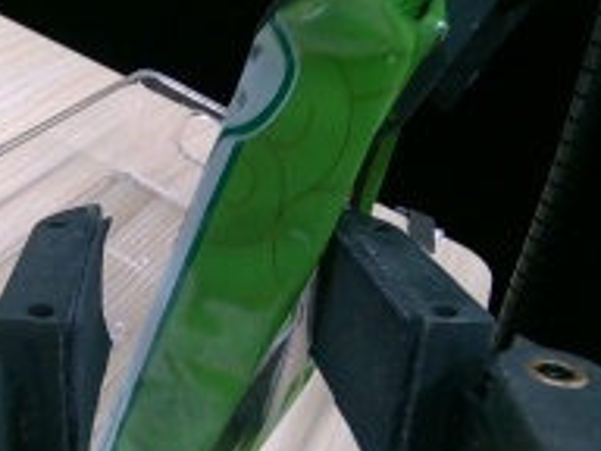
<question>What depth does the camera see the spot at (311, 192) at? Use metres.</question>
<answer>~0.098 m</answer>
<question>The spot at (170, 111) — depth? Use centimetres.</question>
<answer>~53.5 cm</answer>
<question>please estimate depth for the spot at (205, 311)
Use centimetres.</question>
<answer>~10.5 cm</answer>
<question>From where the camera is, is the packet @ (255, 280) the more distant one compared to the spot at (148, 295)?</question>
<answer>No</answer>
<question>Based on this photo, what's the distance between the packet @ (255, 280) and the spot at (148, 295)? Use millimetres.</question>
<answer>~284 mm</answer>
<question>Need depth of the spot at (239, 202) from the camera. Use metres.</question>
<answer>~0.097 m</answer>
